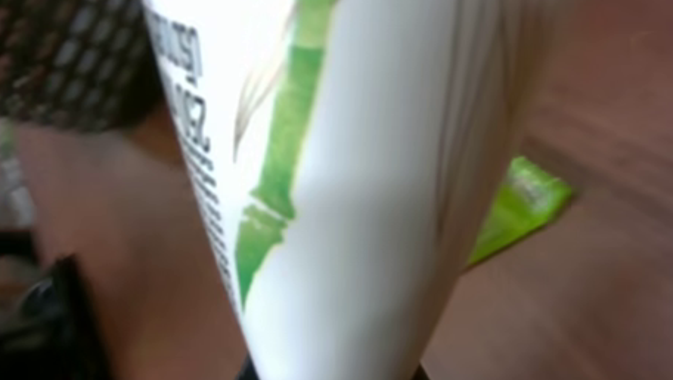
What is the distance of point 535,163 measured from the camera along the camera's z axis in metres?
0.32

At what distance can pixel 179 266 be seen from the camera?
49.5 centimetres

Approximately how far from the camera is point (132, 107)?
22.92 inches

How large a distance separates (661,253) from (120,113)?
558 millimetres

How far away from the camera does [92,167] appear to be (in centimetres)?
63.4

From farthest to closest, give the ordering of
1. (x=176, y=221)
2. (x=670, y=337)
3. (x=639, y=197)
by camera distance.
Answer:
(x=176, y=221) > (x=639, y=197) > (x=670, y=337)

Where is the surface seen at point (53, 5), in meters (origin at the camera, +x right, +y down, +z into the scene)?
(-0.284, -0.185, 0.464)

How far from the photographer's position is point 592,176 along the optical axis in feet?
0.98

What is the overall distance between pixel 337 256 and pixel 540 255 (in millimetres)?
277

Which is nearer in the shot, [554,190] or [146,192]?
[554,190]

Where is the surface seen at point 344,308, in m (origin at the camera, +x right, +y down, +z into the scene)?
(0.001, 0.015, 0.064)

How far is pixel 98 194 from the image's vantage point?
61.2cm

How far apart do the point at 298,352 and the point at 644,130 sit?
0.30 m

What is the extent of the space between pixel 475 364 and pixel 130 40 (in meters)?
0.48

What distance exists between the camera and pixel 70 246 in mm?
624

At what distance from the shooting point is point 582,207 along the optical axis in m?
0.30

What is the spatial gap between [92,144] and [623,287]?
633 mm

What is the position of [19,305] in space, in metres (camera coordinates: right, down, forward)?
(-0.388, 0.141, 0.587)

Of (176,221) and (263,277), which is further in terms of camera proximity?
(176,221)

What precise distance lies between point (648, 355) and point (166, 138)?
0.49 metres

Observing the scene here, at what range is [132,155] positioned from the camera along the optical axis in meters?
0.59

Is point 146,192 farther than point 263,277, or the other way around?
point 146,192

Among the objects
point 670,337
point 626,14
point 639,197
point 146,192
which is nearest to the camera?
point 670,337
